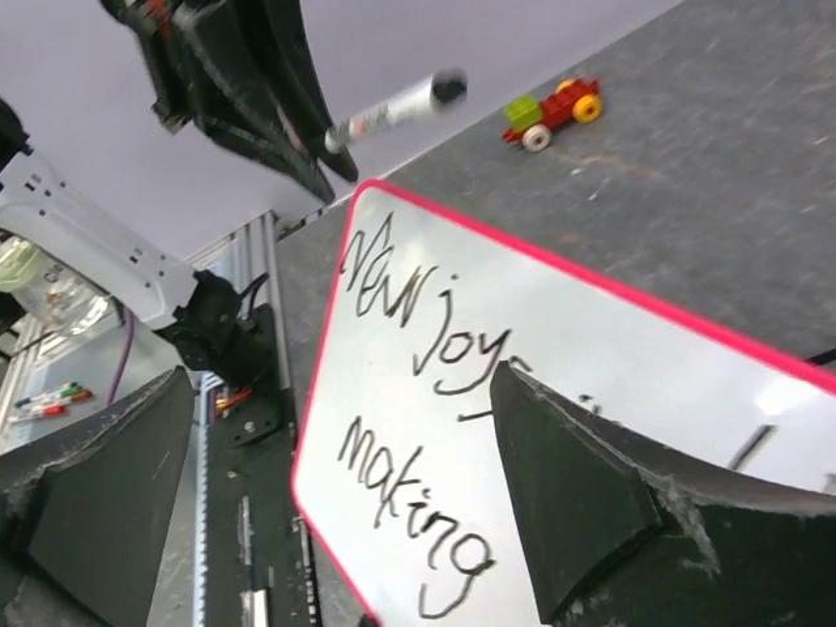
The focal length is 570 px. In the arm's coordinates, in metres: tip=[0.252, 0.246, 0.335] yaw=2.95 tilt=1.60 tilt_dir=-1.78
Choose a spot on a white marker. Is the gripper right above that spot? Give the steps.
White marker: at (438, 92)
Spot straight below the gripper: below the picture
Gap right in the picture ≈ 0.040 m
Gap up in the picture ≈ 0.112 m
Picture right, in the arm's axes = (cos(yaw), sin(yaw)) = (cos(2.95), sin(2.95)) = (-0.982, 0.190)
Picture up, in the arm's axes = (-sin(yaw), cos(yaw)) = (-0.190, -0.982)
Move = gap right × picture right + gap up × picture up = 0.040 × (-0.982, 0.190) + 0.112 × (-0.190, -0.982) = (-0.061, -0.102) m
New position = tip + move = (0.252, 0.246) + (-0.061, -0.102) = (0.191, 0.144) m
Length of the move = √((-0.061)² + (-0.102)²) = 0.119 m
Lined up (within 0.02 m)? 0.119 ≥ 0.02, so no
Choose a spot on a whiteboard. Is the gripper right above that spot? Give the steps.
Whiteboard: at (456, 301)
Spot straight below the gripper: below the picture
Gap right in the picture ≈ -0.002 m
Gap up in the picture ≈ 0.144 m
Picture right, in the arm's axes = (cos(yaw), sin(yaw)) = (cos(2.95), sin(2.95)) = (-0.982, 0.190)
Picture up, in the arm's axes = (-sin(yaw), cos(yaw)) = (-0.190, -0.982)
Move = gap right × picture right + gap up × picture up = -0.002 × (-0.982, 0.190) + 0.144 × (-0.190, -0.982) = (-0.025, -0.142) m
New position = tip + move = (0.252, 0.246) + (-0.025, -0.142) = (0.227, 0.104) m
Length of the move = √((-0.025)² + (-0.142)²) = 0.144 m
Lined up (within 0.02 m)? 0.144 ≥ 0.02, so no
